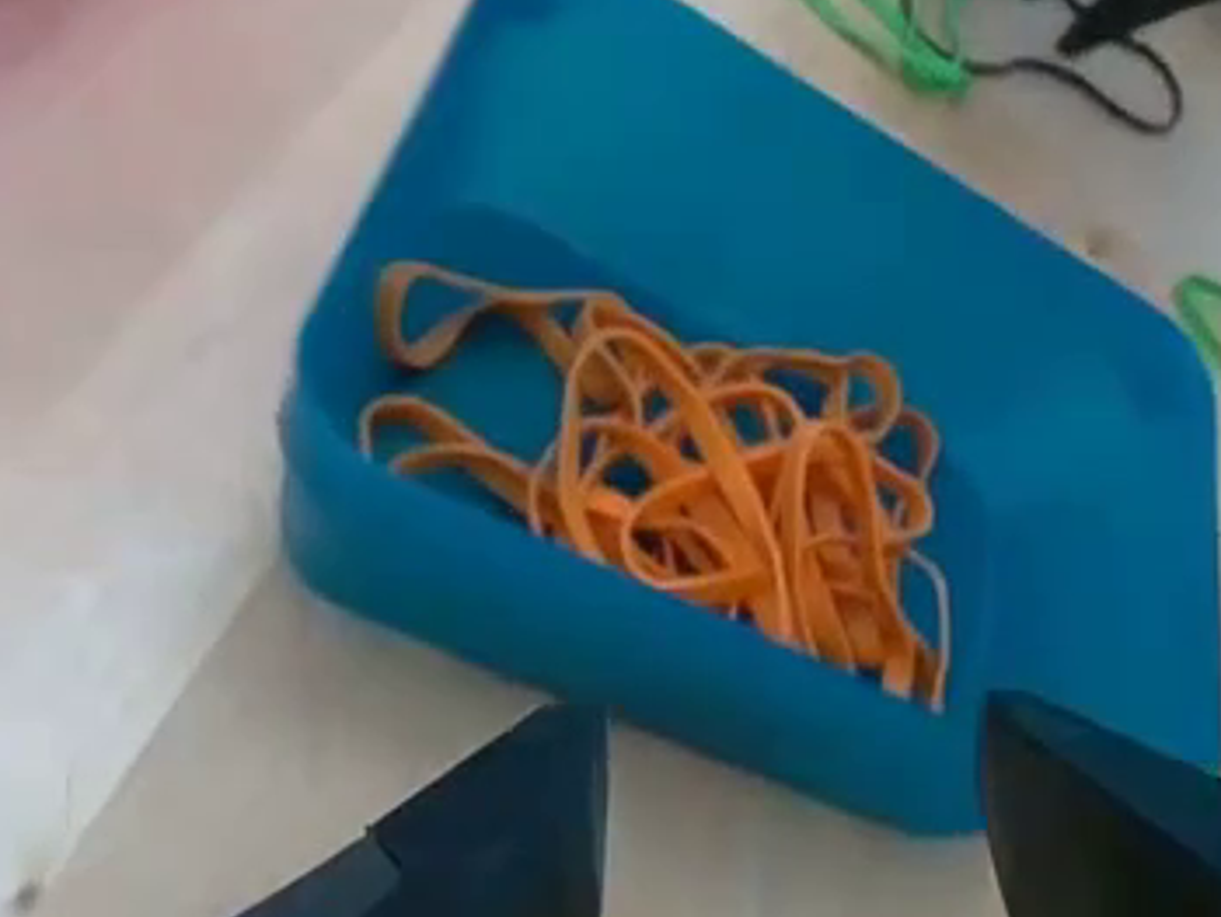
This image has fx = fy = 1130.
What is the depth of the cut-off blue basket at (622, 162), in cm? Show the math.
Physical size ≈ 13.4 cm
Edge pixels: (664, 729), (951, 183)
Size in the image = √((951 - 664)² + (729 - 183)²) = 617 px
Depth = focal length · physical size / size in the image = 1130 · 13.4 / 617 = 24.5 cm
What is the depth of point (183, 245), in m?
0.226
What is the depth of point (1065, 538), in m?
0.285
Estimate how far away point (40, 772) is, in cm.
18.1
